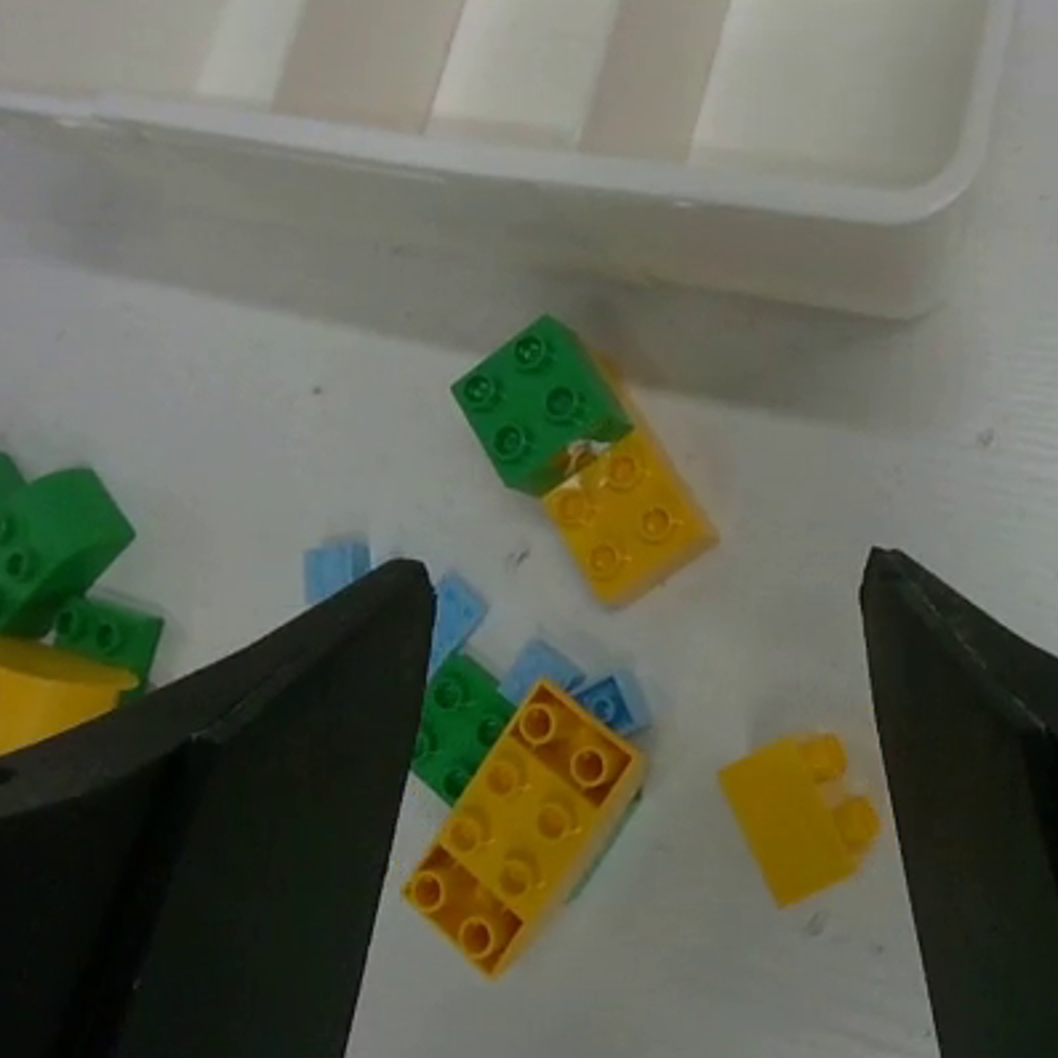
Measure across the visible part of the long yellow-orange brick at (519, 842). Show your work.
True size: about 6.3 cm
Endpoints: (452, 943), (602, 719)
Size in pixels = sqrt((602 - 452)^2 + (943 - 719)^2) = 270 px
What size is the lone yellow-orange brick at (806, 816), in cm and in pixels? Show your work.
True size: about 3.1 cm
Endpoints: (771, 745), (839, 881)
Size in pixels = sqrt((839 - 771)^2 + (881 - 745)^2) = 152 px
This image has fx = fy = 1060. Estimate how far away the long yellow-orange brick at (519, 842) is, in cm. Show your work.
Depth = focal length * true size / size in pixels = 1060 * 6.3 / 270 = 24.7 cm
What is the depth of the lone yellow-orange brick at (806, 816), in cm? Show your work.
Depth = focal length * true size / size in pixels = 1060 * 3.1 / 152 = 21.6 cm
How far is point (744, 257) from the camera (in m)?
0.23
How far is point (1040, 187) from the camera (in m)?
0.27
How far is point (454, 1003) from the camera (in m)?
0.27
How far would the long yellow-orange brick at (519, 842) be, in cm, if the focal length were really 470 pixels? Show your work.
Depth = focal length * true size / size in pixels = 470 * 6.3 / 270 = 11.0 cm
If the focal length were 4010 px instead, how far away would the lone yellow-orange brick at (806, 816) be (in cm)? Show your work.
Depth = focal length * true size / size in pixels = 4010 * 3.1 / 152 = 81.8 cm
